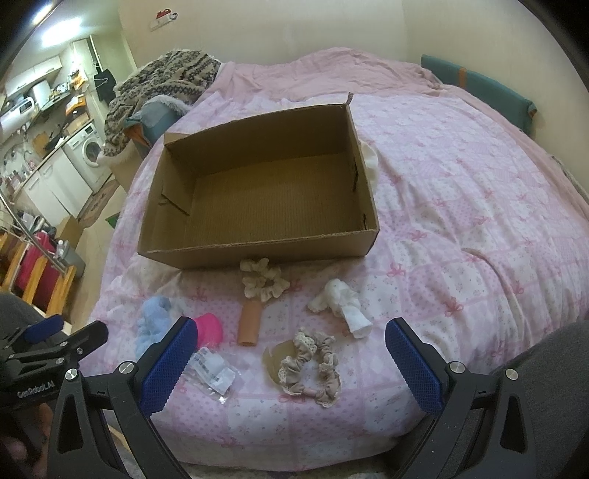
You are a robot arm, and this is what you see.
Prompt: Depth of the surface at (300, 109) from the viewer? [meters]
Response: It's roughly 0.25 m from the lens.

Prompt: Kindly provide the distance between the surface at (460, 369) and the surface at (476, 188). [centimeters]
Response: approx 42 cm

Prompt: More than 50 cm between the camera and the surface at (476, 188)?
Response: no

